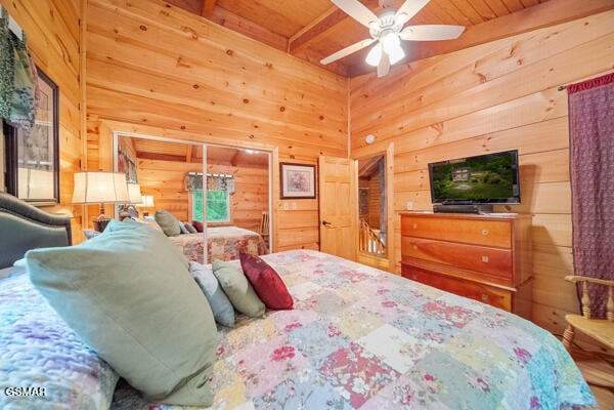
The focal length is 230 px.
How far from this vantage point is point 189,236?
2762 mm

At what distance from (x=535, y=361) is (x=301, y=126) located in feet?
11.2

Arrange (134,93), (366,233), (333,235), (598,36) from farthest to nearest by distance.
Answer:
(366,233), (333,235), (134,93), (598,36)

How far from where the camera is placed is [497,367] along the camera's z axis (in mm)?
783

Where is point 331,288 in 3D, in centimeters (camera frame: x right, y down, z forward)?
(15, 52, 145)

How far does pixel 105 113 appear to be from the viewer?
2.35 meters

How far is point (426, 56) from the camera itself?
9.78 feet

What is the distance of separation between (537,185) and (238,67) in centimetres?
356

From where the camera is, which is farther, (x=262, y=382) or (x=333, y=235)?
(x=333, y=235)

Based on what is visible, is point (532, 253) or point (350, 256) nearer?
point (532, 253)

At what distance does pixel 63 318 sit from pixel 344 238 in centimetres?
361

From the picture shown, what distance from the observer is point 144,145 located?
2596 mm

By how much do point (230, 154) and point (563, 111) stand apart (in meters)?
3.41

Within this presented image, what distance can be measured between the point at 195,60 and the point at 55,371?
3183mm

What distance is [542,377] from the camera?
0.84 metres

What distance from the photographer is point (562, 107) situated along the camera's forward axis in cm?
202

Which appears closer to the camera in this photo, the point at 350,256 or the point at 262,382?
the point at 262,382

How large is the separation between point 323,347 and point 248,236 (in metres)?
2.44

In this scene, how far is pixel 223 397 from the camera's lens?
67 cm

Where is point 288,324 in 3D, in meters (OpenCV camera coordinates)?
(-0.09, 0.54, 1.05)

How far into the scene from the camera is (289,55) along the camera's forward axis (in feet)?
11.4

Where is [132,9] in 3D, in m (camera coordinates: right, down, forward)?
(-1.84, -2.05, 2.45)

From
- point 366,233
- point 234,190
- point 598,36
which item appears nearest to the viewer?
point 598,36
